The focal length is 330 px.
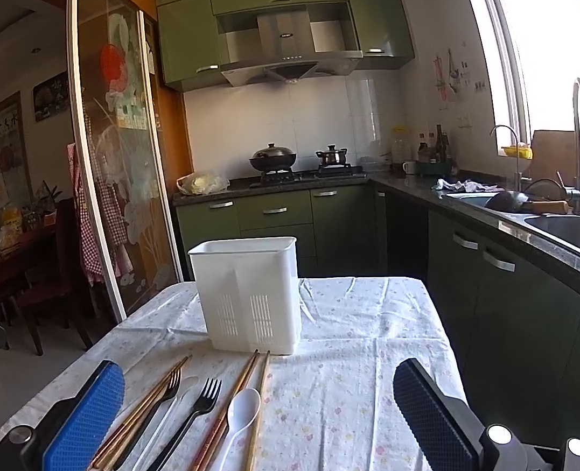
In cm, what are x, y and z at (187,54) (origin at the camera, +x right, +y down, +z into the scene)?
(-66.9, -129.4, 200.1)

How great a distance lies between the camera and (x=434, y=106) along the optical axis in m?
2.00

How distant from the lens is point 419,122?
2.27 meters

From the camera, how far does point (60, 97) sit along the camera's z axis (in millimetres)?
2360

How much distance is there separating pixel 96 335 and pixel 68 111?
2.05 meters

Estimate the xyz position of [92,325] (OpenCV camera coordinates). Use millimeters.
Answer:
(-1455, 642, 2083)

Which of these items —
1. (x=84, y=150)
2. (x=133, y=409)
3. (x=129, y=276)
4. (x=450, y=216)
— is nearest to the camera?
(x=133, y=409)

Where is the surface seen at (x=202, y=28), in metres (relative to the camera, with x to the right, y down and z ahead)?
(-0.558, -1.477, 1.953)

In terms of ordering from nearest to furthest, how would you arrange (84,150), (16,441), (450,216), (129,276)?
(16,441)
(450,216)
(84,150)
(129,276)

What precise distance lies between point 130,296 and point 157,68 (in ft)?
5.28

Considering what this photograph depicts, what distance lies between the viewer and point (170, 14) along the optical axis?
1904mm

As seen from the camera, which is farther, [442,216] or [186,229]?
[186,229]

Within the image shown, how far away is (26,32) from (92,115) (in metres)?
1.93

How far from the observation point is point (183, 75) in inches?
80.39

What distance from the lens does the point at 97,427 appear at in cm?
7.8

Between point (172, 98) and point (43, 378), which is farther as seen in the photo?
point (172, 98)

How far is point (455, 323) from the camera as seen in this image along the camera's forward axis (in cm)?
97.0

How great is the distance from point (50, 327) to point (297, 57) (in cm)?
273.6

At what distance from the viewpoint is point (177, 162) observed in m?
2.27

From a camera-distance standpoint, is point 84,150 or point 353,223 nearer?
point 84,150

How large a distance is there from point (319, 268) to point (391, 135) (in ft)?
4.05

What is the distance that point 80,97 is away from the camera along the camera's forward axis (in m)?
1.09

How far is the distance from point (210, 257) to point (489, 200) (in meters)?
1.04
